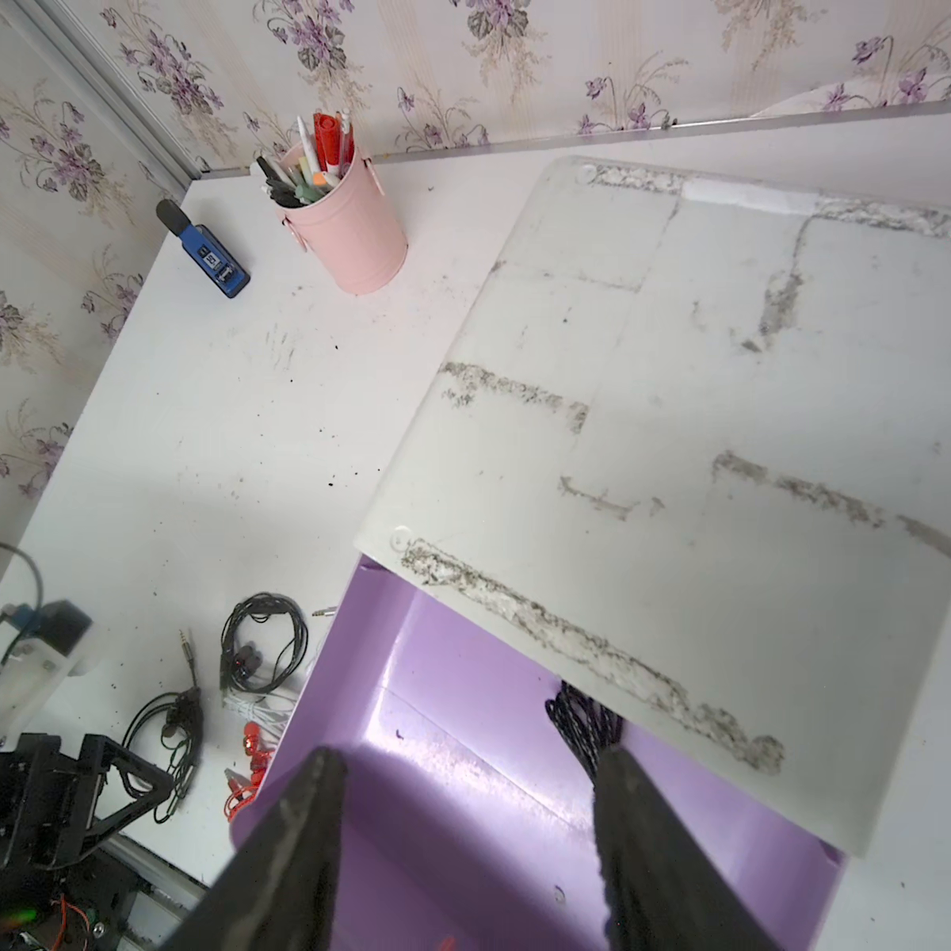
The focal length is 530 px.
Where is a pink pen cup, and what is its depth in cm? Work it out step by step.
Position in the image: (349, 229)
Edge pixels: (329, 193), (391, 278)
Apparent size = √((391 - 329)² + (278 - 193)²) = 105 px
Real size ≈ 10.4 cm
Distance = focal length · real size / apparent size = 530 · 10.4 / 105 = 52.5 cm
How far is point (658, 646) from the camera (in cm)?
16.6
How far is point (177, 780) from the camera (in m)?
0.450
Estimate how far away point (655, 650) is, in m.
0.166
